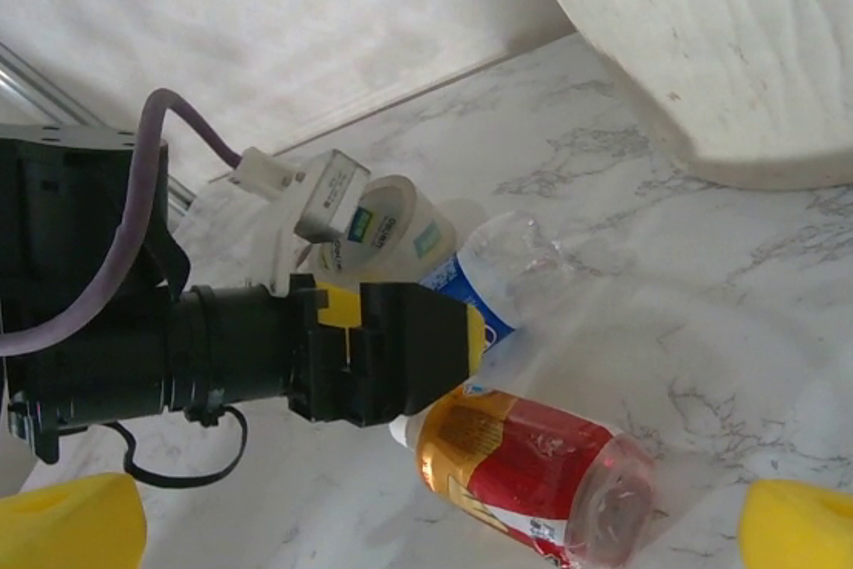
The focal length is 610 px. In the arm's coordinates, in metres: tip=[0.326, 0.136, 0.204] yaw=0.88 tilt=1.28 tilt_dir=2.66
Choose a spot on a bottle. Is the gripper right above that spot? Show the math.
Bottle: at (552, 478)
Where the gripper would land: below the picture
Error right in the picture ≈ -0.037 m
Error up in the picture ≈ 0.068 m
Picture right, in the arm's axes = (cos(yaw), sin(yaw)) = (cos(0.88), sin(0.88)) = (0.637, 0.771)
Picture up, in the arm's axes = (-sin(yaw), cos(yaw)) = (-0.771, 0.637)
Move = error right · picture right + error up · picture up = -0.037 · (0.637, 0.771) + 0.068 · (-0.771, 0.637) = (-0.076, 0.015) m
Target = tip + move = (0.326, 0.136) + (-0.076, 0.015) = (0.250, 0.151) m
Distance to move = √((-0.076)² + 0.015²) = 0.077 m
Lined up (within 0.02 m)? 0.077 ≥ 0.02, so no
